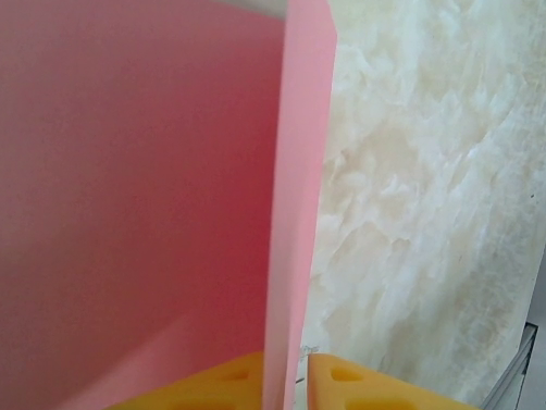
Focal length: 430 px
does the spot at pixel (148,101) sit further than 20 cm away from the lens no
Tell me which of the spot at pixel (352,218) and the spot at pixel (330,95) is more distant from the lens. spot at pixel (352,218)
Does the spot at pixel (491,394) sit beyond the 70 cm mark from the camera? no
Tell me which of the spot at pixel (216,333) and the spot at pixel (416,157) is more distant from the lens. spot at pixel (416,157)
Tell me how far it is between the spot at pixel (416,157) and the spot at pixel (491,394). In centimeters, please. Leave out the unit. 40.0
Tell me the distance from the viewpoint to the spot at pixel (275,73). In centimeters, please. Leave out the unit. 11.2
